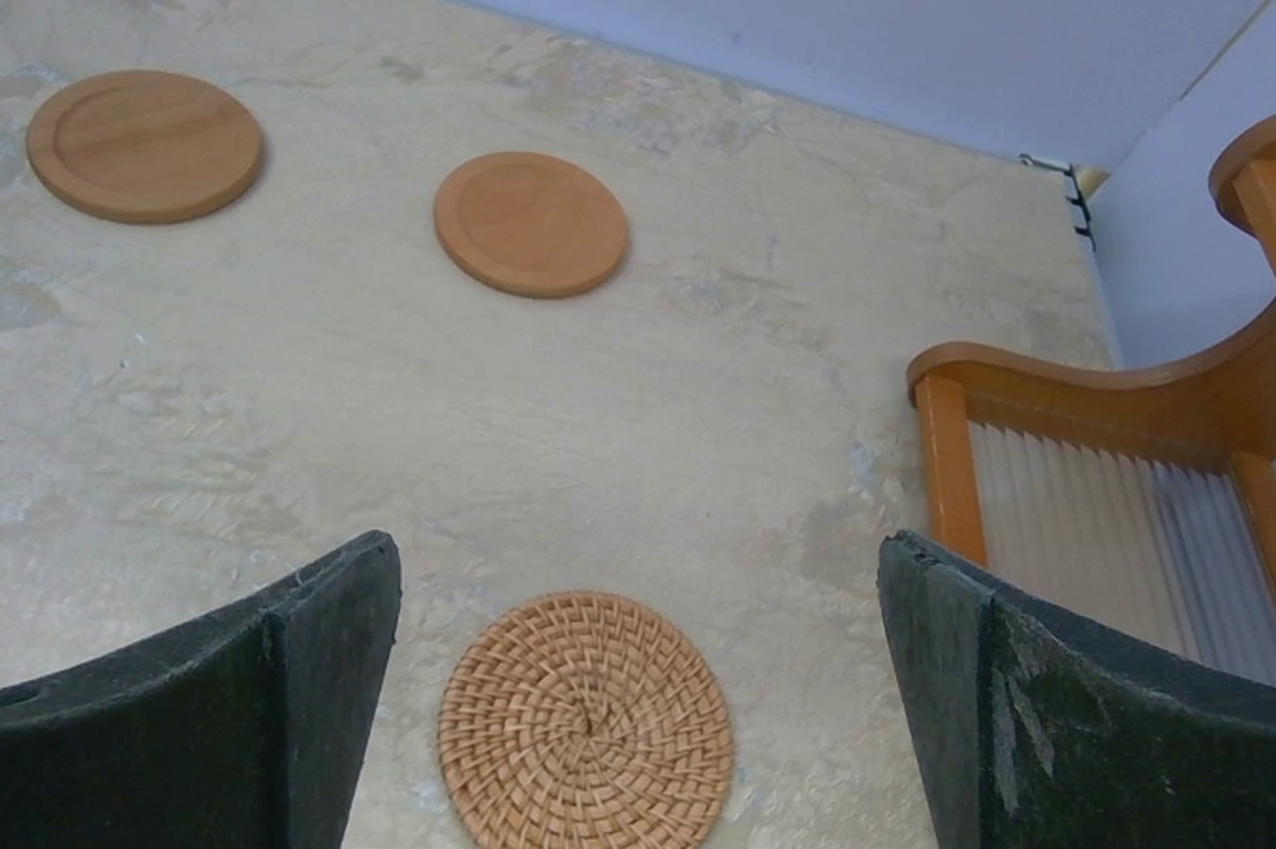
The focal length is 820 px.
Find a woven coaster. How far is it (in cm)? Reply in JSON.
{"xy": [583, 727], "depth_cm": 26.9}
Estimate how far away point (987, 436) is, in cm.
38.0
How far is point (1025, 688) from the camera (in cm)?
9.3
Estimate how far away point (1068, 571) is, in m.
0.353
